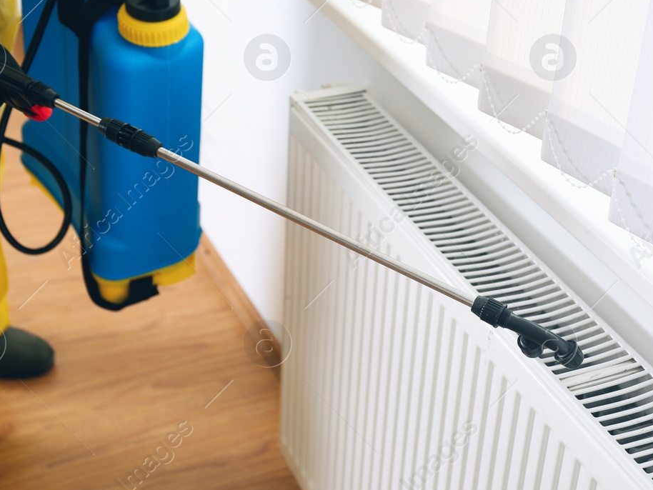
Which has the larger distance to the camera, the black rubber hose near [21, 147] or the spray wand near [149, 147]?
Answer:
The black rubber hose.
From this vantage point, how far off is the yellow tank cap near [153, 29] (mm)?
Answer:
1685mm.
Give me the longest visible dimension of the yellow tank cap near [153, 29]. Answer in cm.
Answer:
8.7cm.
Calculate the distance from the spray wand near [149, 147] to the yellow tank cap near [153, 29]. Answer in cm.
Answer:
25.9cm.
